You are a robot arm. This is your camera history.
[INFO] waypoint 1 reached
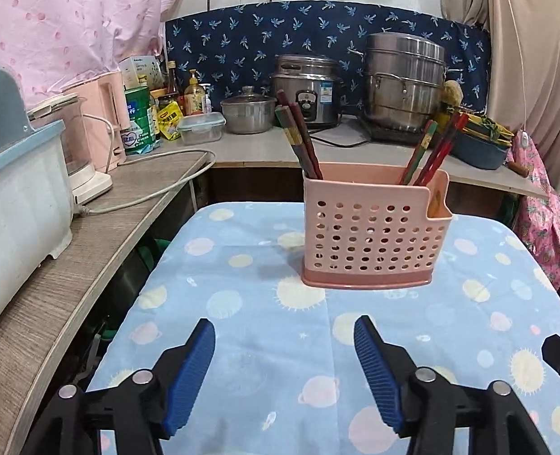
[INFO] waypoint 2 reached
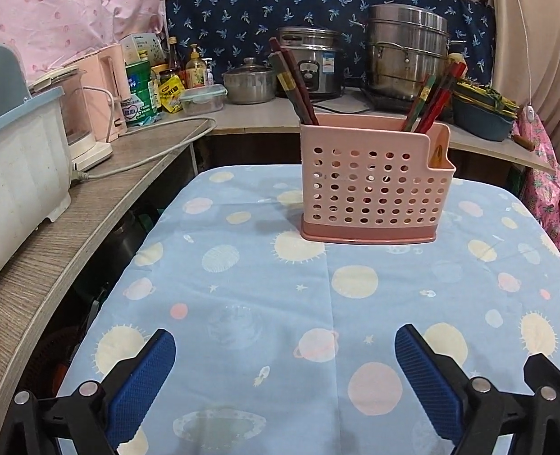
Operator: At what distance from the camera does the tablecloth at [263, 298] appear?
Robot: 27.4 centimetres
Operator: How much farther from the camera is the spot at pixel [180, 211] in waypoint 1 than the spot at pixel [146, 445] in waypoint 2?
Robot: 52.4 centimetres
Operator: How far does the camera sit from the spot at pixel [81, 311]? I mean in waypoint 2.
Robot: 44.9 centimetres
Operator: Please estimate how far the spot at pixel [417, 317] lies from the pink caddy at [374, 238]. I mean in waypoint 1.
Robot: 11.3 centimetres
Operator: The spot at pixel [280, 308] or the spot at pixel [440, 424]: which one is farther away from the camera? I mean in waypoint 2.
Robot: the spot at pixel [280, 308]
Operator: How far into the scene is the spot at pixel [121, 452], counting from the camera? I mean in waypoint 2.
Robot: 14.1 centimetres
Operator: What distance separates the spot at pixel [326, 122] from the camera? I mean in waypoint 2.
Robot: 31.1 centimetres
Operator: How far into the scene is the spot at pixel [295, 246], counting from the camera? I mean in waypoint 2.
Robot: 33.4 centimetres
